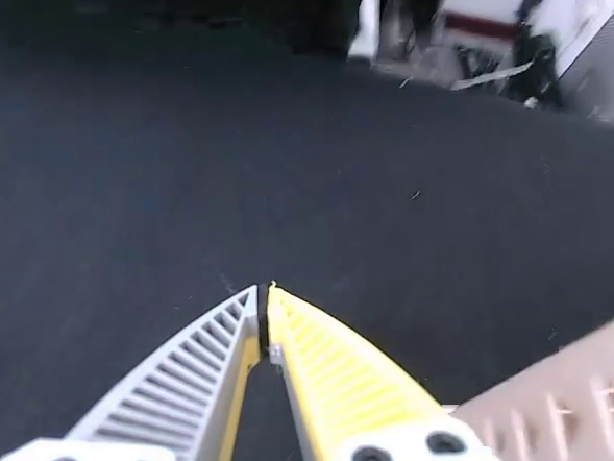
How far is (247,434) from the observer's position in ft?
0.602

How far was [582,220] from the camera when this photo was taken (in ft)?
0.869

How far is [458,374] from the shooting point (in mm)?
208

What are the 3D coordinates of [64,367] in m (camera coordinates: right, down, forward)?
(-0.095, 0.054, 0.185)

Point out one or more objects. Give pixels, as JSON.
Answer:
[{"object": "basket", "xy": [560, 416]}]

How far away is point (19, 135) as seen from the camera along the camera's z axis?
9.43 inches

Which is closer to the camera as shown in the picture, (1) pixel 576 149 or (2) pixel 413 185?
(2) pixel 413 185

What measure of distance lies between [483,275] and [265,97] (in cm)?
15.5

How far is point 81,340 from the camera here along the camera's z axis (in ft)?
0.628

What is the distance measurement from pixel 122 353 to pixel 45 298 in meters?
0.042

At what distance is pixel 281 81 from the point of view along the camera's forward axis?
0.940 feet

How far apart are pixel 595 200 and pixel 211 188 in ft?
0.708

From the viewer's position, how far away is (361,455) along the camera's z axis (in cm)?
7.4

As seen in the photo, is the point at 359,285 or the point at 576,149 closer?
the point at 359,285

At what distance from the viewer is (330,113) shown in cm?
27.9

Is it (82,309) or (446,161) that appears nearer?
(82,309)

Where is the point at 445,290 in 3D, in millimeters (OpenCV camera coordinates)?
(66, 29, 229)

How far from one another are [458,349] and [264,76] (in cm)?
18.8
